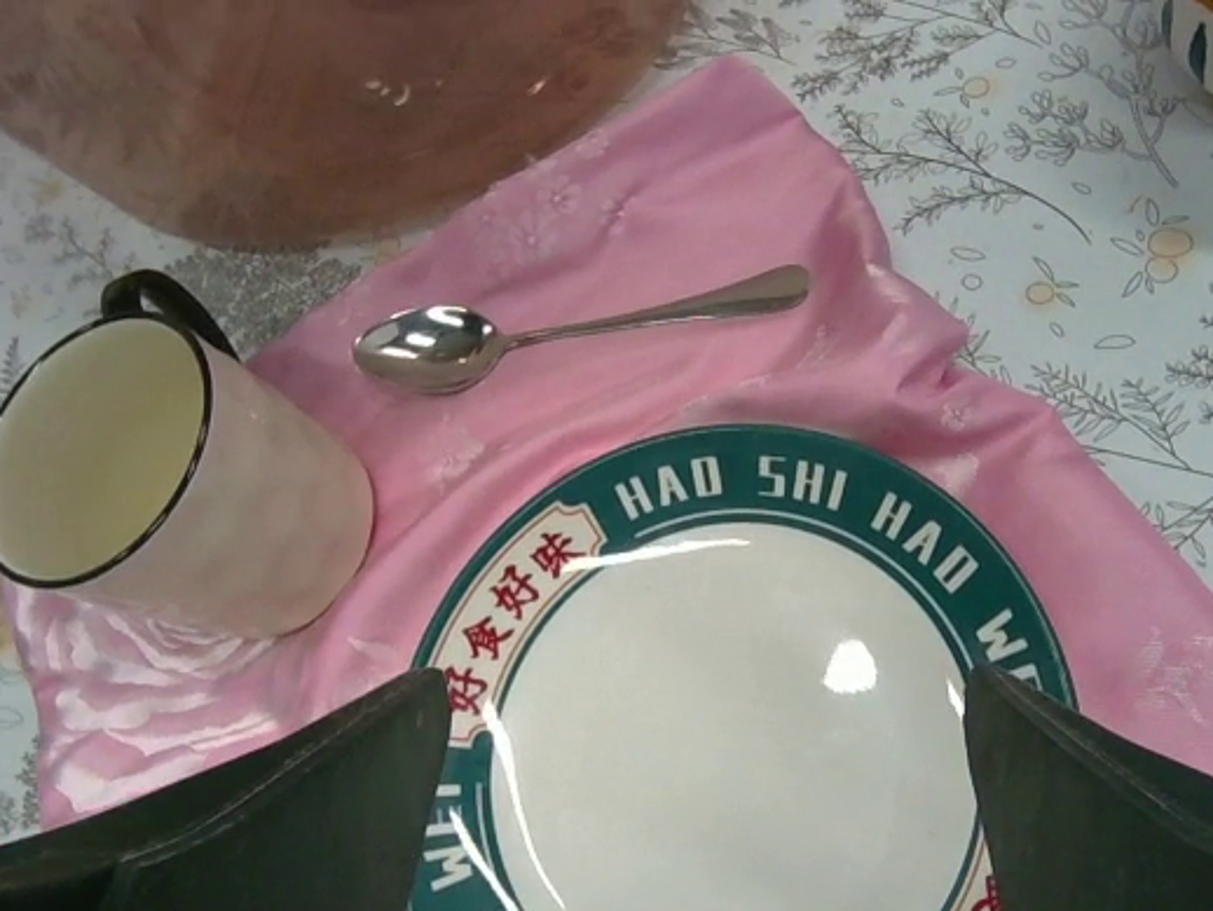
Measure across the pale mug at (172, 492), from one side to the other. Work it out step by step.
Actual size ≈ 8.4 cm
Edge pixels: (72, 596), (273, 389)
Apparent size = sqrt((273 - 72)^2 + (596 - 389)^2) = 289 px
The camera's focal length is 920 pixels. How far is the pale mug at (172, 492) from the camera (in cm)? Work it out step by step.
Depth = focal length * actual size / apparent size = 920 * 8.4 / 289 = 26.7 cm
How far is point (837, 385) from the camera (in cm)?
27.0
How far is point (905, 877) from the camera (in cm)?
24.7
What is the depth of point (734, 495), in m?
0.289
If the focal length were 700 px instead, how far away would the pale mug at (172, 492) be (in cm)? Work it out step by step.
Depth = focal length * actual size / apparent size = 700 * 8.4 / 289 = 20.3 cm
